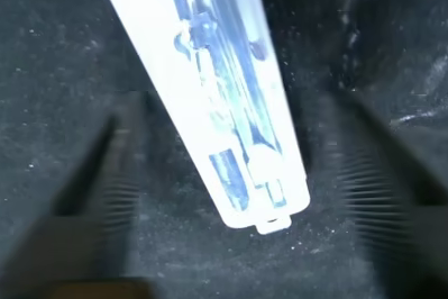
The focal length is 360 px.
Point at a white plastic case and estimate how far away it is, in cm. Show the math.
Pixel: (200, 57)
Endpoints: (152, 84), (266, 28)
Span in the image = sqrt((266 - 152)^2 + (84 - 28)^2) = 127 px
True span ≈ 3.6 cm
Depth = focal length * true span / span in the image = 360 * 3.6 / 127 = 10.2 cm
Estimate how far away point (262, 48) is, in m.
0.104
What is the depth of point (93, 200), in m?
0.080
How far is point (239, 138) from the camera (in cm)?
12.2
